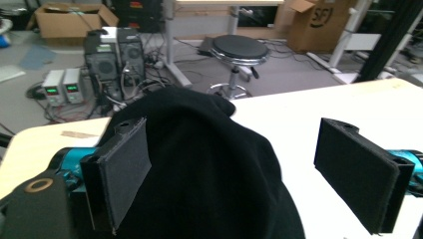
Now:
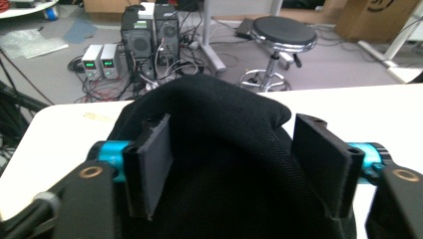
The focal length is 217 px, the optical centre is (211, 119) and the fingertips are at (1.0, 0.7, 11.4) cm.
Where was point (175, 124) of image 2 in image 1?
[151, 129]
